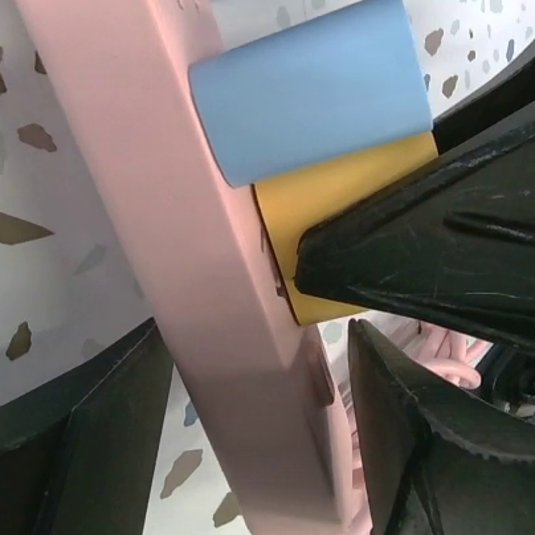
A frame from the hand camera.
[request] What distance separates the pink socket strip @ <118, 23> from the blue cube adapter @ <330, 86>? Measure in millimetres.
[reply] ~40 mm.
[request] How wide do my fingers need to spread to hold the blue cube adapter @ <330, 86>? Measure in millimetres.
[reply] ~25 mm.
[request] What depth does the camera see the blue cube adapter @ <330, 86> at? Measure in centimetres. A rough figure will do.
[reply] ~9 cm.
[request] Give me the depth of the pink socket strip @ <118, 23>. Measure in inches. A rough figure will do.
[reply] ~4 in.
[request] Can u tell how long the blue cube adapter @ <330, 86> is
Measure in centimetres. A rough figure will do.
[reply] ~4 cm.
